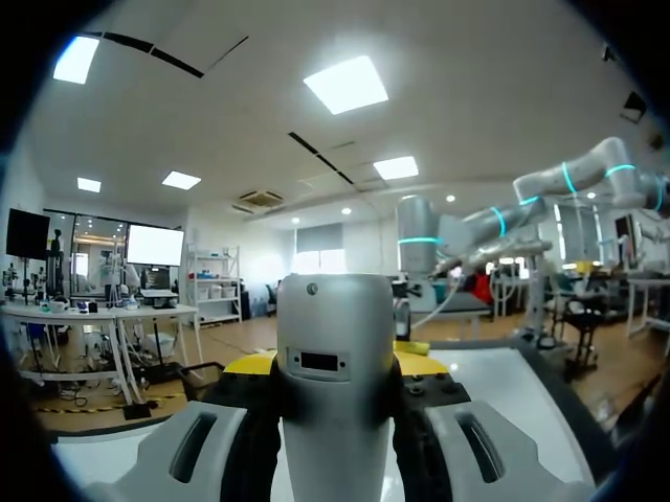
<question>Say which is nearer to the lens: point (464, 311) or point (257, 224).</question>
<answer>point (464, 311)</answer>
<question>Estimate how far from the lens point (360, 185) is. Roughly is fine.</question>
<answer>3.9 m</answer>
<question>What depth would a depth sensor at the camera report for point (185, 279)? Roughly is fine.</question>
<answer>3.9 m</answer>
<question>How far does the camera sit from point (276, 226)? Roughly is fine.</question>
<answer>6.0 m</answer>
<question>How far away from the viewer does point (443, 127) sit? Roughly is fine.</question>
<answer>2.1 m</answer>
